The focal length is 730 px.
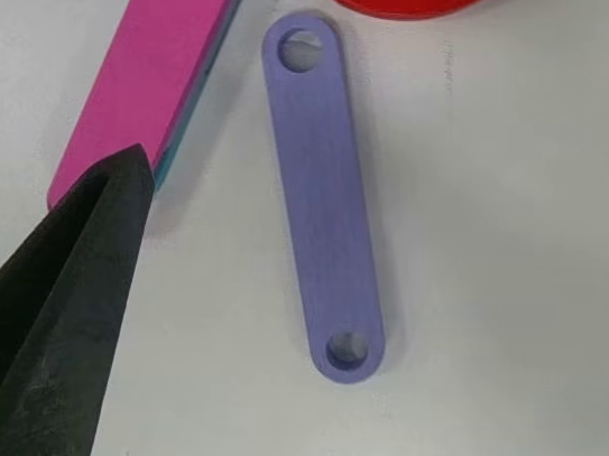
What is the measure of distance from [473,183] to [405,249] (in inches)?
0.90

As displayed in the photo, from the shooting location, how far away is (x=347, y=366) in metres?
0.178

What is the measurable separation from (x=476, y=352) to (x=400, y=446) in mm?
31

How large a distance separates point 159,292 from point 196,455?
0.141 feet

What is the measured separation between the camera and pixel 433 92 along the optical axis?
0.168m

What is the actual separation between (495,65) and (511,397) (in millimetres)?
81

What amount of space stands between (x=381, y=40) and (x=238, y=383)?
3.61 inches

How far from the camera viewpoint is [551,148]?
16.6 centimetres

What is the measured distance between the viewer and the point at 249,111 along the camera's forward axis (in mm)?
176

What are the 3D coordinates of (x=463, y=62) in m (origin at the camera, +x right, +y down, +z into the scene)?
(0.038, -0.039, 0.166)

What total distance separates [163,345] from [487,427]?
83 millimetres

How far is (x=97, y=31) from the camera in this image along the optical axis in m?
0.179

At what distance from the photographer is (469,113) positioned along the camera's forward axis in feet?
0.550

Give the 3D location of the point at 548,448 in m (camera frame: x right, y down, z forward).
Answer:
(0.061, 0.055, 0.176)

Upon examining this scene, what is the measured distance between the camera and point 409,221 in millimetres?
173

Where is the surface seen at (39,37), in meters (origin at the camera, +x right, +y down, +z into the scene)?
(-0.063, -0.046, 0.181)

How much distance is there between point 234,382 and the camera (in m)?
0.186

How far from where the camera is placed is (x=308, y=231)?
0.174m
